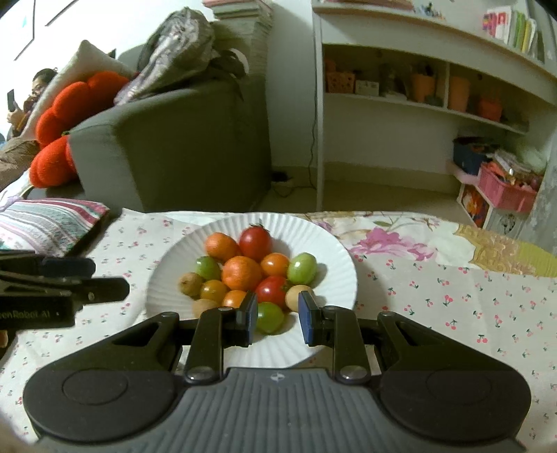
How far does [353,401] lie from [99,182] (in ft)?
1.718

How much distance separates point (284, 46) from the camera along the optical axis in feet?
2.823

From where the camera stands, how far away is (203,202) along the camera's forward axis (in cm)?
60.9

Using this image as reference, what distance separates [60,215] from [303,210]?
2.804 feet

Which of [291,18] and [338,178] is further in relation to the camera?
[338,178]

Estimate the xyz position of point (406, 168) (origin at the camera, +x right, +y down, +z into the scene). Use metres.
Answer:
(0.626, -0.331, 1.113)

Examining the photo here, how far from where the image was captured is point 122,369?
5.0 centimetres

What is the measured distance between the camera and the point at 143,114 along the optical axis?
366 millimetres

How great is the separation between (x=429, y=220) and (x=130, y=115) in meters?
0.514

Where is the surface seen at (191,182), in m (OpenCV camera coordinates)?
(-0.188, -0.121, 0.543)

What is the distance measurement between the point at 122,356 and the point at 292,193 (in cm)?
112.2

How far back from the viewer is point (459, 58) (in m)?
0.468

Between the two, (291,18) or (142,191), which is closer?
(142,191)

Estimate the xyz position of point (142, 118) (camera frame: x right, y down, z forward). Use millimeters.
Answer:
(-230, -202, 366)

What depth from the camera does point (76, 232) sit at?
34.9 cm

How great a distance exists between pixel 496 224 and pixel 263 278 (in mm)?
1033

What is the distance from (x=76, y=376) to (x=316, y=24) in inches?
31.80

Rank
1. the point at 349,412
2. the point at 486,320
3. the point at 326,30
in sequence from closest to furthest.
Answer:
1. the point at 349,412
2. the point at 486,320
3. the point at 326,30

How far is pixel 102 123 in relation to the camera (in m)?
0.326

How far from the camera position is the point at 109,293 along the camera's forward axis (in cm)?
15.8

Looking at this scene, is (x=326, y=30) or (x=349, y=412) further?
(x=326, y=30)

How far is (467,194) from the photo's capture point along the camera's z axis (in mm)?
953

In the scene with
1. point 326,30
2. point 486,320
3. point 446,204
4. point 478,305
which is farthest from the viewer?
point 446,204
